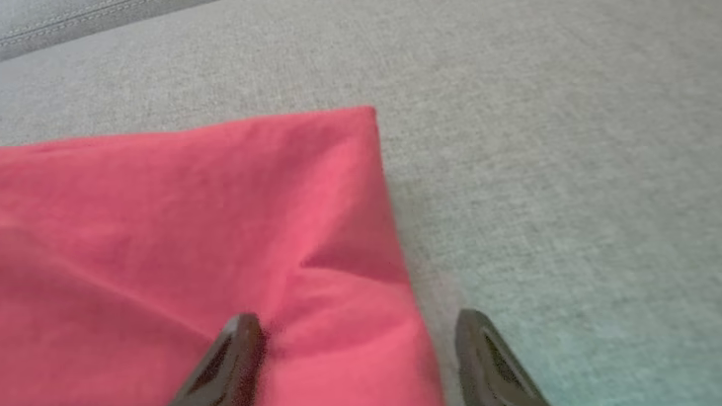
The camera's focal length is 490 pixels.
Q1. How far do you reckon the spot at pixel (x=397, y=138) is from the spot at pixel (x=37, y=357) (m)?
A1. 0.107

Q2. 0.08 m — is the spot at pixel (x=180, y=333) closer than that to the camera? Answer yes or no.
A2. No.

Q3. How far are the spot at pixel (x=549, y=374) and the spot at pixel (x=243, y=129) from each other (m)?
A3. 0.087

Q4. I need to know which is nearer the camera, the spot at pixel (x=525, y=157) or the spot at pixel (x=37, y=357).
A4. spot at pixel (x=37, y=357)

Q5. The spot at pixel (x=243, y=129) and the spot at pixel (x=549, y=374): which of them is farther from the lens?
A5. spot at pixel (x=243, y=129)

Q6. In the actual world, the spot at pixel (x=525, y=157) is how far from the spot at pixel (x=180, y=333) (m)?
A6. 0.099

